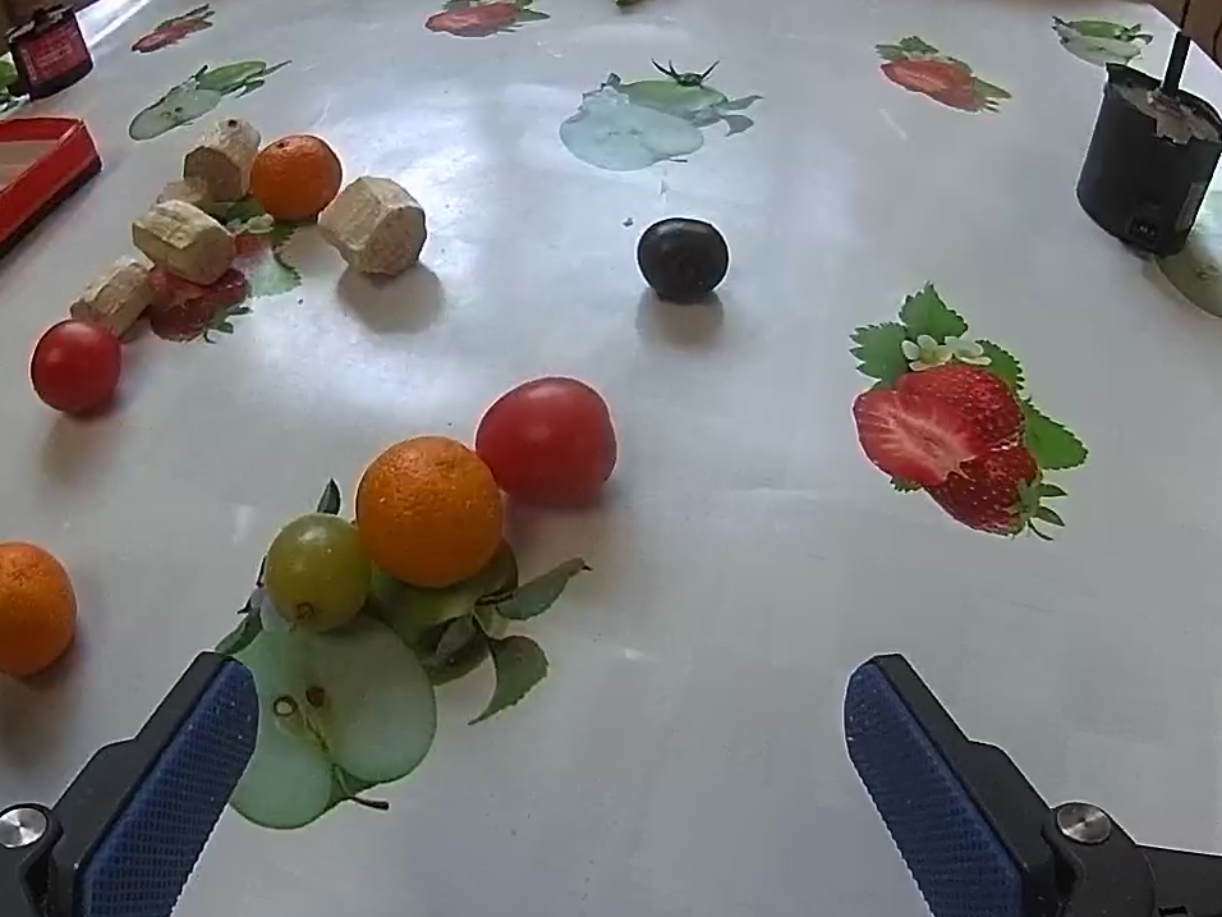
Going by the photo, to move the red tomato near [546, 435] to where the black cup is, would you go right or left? right
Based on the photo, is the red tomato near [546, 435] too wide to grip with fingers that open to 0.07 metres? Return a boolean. False
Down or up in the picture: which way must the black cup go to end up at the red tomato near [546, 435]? down
